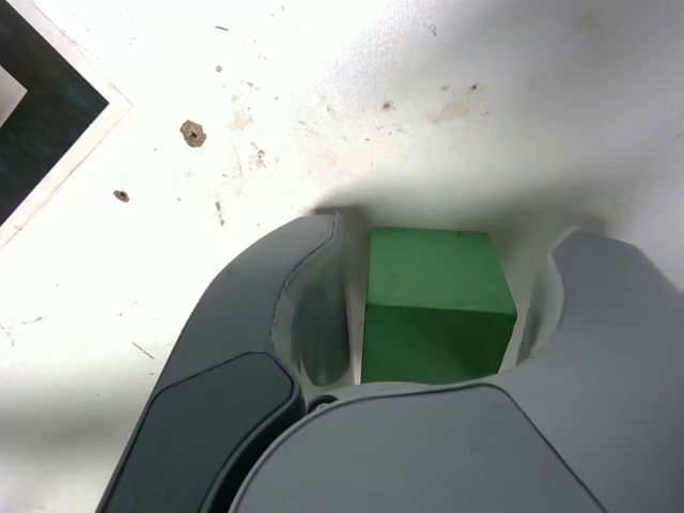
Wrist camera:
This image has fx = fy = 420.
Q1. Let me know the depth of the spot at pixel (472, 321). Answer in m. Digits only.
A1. 0.110

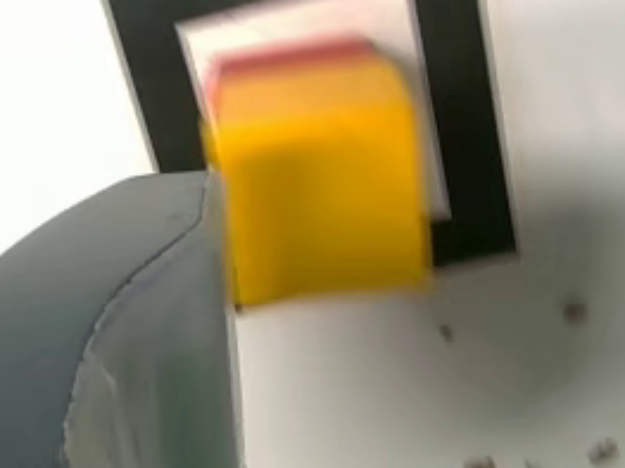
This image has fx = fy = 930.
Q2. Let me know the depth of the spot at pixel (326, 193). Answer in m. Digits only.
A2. 0.186

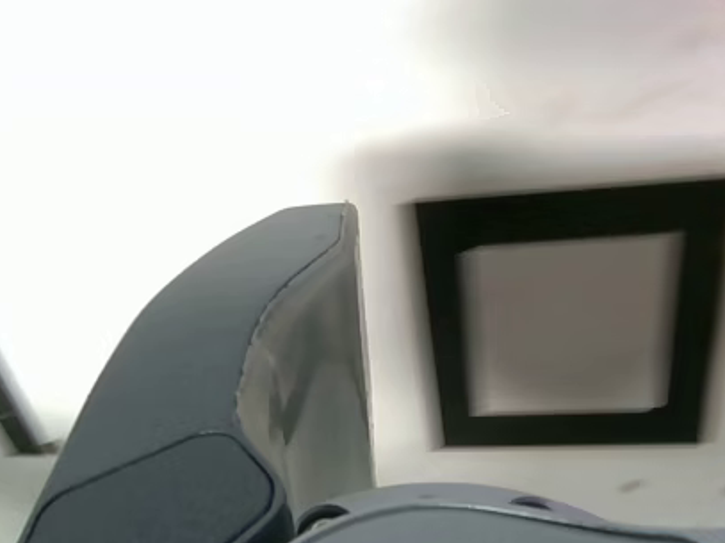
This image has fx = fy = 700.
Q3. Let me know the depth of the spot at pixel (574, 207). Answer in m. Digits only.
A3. 0.206

